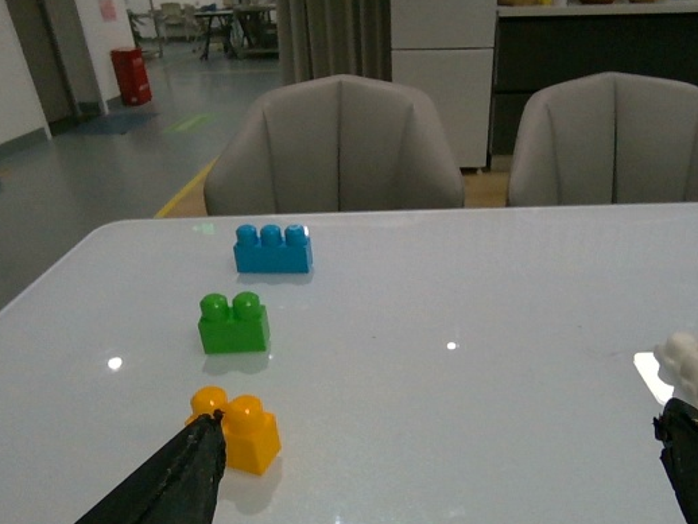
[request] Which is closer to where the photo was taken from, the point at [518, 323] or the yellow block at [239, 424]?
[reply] yellow block at [239, 424]
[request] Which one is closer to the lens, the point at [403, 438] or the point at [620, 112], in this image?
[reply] point at [403, 438]
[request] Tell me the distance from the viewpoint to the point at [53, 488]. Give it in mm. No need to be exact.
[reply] 415
